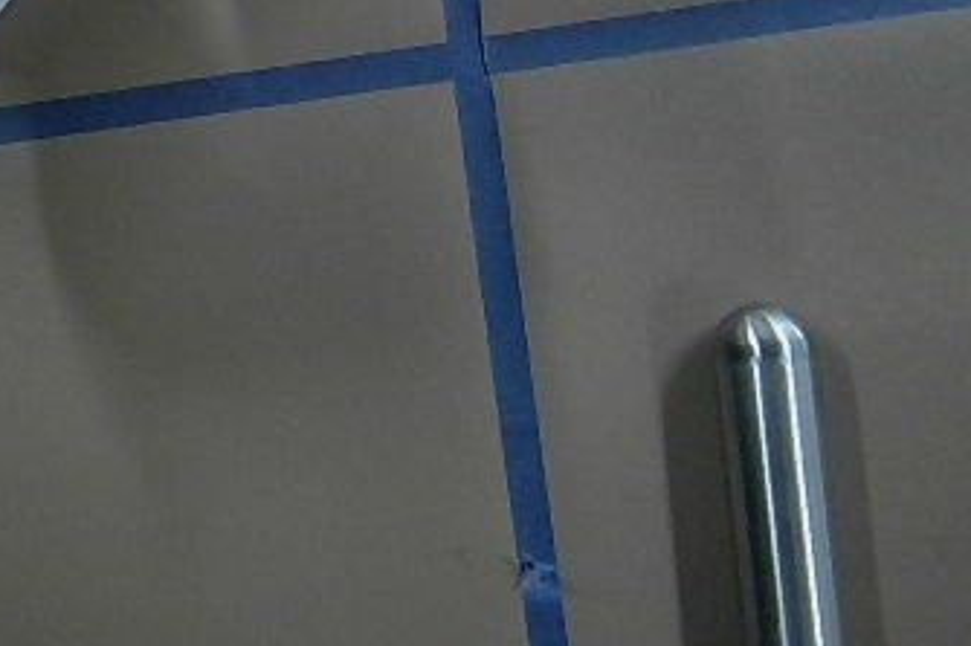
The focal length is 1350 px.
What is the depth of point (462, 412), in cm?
34.5
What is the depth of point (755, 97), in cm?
33.7
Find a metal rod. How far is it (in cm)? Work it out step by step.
Position in the image: (772, 395)
Edges: (760, 609), (835, 601)
Apparent size = √((835 - 760)² + (609 - 601)²) = 75 px
Physical size ≈ 1.7 cm
Depth = focal length · physical size / apparent size = 1350 · 1.7 / 75 = 30.6 cm
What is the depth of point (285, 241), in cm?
34.8
